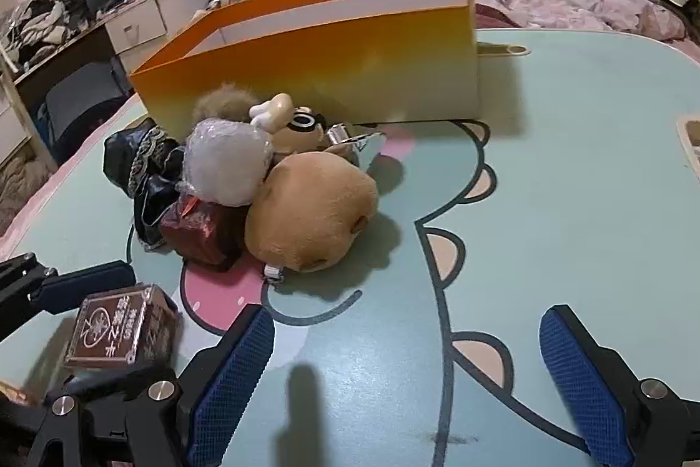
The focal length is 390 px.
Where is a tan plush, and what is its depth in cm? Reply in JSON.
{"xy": [307, 215], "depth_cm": 13.3}
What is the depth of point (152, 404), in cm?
6.0
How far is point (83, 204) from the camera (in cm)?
22.7
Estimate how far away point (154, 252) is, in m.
0.173
